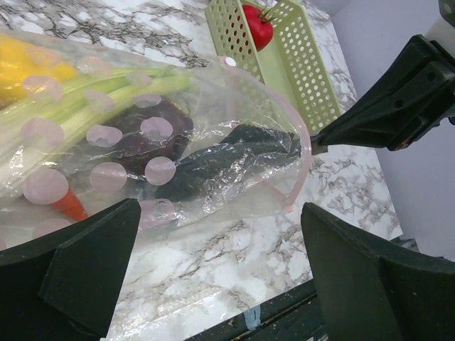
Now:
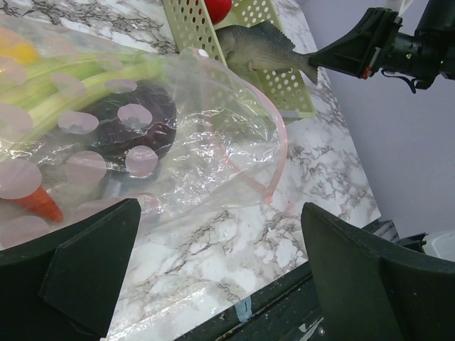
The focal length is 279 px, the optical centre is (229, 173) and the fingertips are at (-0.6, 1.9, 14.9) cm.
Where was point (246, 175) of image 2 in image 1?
[265, 185]
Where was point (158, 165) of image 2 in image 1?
[176, 175]
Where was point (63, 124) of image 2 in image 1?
[91, 138]
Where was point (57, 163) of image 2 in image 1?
[84, 173]
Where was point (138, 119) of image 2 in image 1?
[159, 132]
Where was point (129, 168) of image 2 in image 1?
[148, 177]
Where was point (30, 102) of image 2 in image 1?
[62, 116]
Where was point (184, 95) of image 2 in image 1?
[207, 107]
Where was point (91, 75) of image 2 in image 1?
[120, 90]
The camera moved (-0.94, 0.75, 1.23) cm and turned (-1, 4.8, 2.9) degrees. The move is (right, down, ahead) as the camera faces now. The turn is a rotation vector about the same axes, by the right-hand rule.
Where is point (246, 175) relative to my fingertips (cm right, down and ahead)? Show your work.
In image 1: (265, 185)
Lens distortion: small
Without the rotation = (265, 185) rotated by (1, -4.8, -2.9) degrees = (242, 179)
Parallax in x = 242 - 246 = -4 px, too small to triangulate
Estimated depth ≈ 27.9 cm
Right of the camera = (x - centre x) * depth / focal length = (246 - 229) * 27.9 / 279 = 1.7 cm
Down from the camera = (y - centre y) * depth / focal length = (175 - 173) * 27.9 / 279 = 0.2 cm
Offset = (right, down, depth) - fingertips = (1.7, 0.2, 27.9) - (-0.6, 1.9, 14.9) = (2.3, -1.7, 13.0) cm
Between the fingers? no
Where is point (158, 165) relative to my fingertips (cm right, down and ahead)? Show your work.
In image 1: (176, 175)
Lens distortion: small, but the shift is too small to rely on once the turn is undone
Estimated depth ≈ 23.0 cm
Right of the camera = (x - centre x) * depth / focal length = (158 - 229) * 23.0 / 279 = -5.9 cm
Down from the camera = (y - centre y) * depth / focal length = (165 - 173) * 23.0 / 279 = -0.7 cm
Offset = (right, down, depth) - fingertips = (-5.9, -0.7, 23.0) - (-0.6, 1.9, 14.9) = (-5.3, -2.6, 8.1) cm
Between the fingers? no
